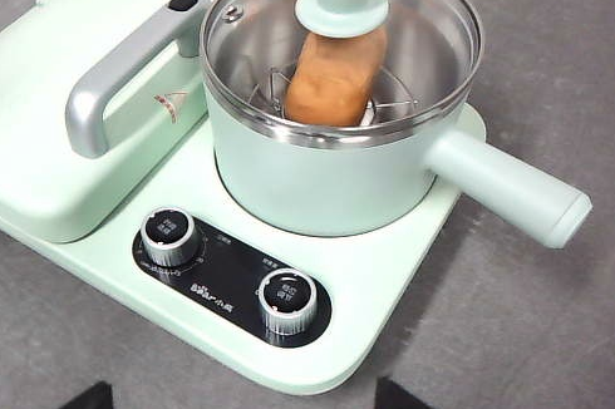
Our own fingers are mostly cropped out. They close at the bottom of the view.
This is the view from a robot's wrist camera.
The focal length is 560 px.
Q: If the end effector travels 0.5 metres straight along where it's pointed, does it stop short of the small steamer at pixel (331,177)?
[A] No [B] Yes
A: [A] No
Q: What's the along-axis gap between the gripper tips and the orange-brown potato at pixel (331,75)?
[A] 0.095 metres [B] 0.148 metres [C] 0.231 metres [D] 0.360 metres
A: [C] 0.231 metres
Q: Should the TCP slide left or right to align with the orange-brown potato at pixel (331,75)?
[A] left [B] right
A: [B] right
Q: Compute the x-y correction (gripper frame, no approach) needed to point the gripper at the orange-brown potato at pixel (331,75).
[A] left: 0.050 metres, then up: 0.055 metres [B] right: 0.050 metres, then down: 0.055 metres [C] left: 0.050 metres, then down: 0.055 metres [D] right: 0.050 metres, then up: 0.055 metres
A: [D] right: 0.050 metres, then up: 0.055 metres
